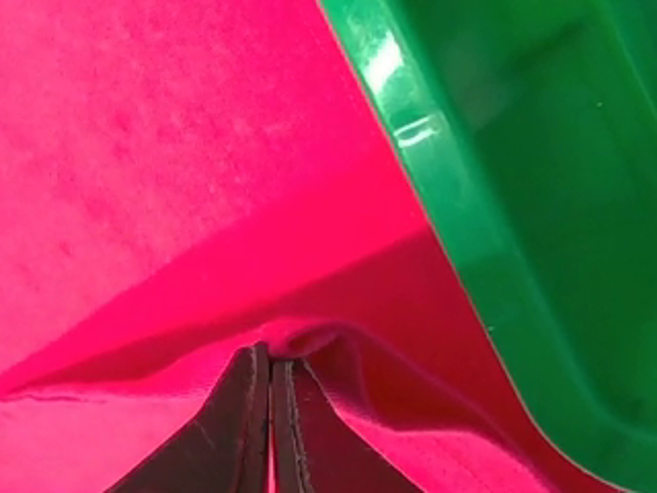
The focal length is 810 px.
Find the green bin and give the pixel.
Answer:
[487,235]

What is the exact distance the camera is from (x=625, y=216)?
131 mm

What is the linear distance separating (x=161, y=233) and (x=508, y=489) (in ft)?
0.39

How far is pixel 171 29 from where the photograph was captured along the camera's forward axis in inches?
8.08

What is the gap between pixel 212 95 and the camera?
206mm

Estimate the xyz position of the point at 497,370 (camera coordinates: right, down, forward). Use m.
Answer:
(0.039, 0.029, 0.191)

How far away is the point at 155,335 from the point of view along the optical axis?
0.851 ft

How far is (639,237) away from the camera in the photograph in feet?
0.43

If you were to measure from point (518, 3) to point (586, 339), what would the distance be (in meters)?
0.05

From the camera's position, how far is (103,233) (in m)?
0.25

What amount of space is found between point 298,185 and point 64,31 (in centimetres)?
8.5

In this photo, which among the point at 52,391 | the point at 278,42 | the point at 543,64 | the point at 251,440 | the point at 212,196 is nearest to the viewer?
the point at 251,440

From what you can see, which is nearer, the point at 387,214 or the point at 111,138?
the point at 387,214

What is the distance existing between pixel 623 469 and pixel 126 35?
16.4 cm

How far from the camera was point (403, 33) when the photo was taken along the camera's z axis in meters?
0.10

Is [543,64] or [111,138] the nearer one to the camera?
[543,64]

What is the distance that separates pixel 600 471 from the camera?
0.12 m

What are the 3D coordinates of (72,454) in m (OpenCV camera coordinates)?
(-0.103, 0.084, 0.316)
